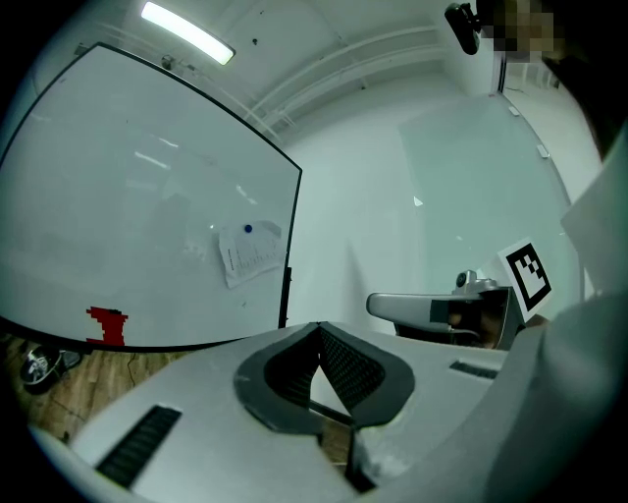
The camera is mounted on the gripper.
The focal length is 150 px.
Which one is deeper in the image, pixel [370, 176] or pixel [286, 129]? Pixel [286, 129]
Which one is deeper in the image, pixel [310, 245] or pixel [431, 225]? Pixel [310, 245]
Which one is deeper in the image, pixel [302, 198] or pixel [407, 149]? Pixel [302, 198]
How far does pixel [392, 150] lie from the point of view of this shot? Round it. 38 inches
How far is pixel [370, 176] from pixel [286, 129]? Round it. 78 inches
how far is it pixel [302, 198] to pixel [392, 150]
Round it. 35 inches
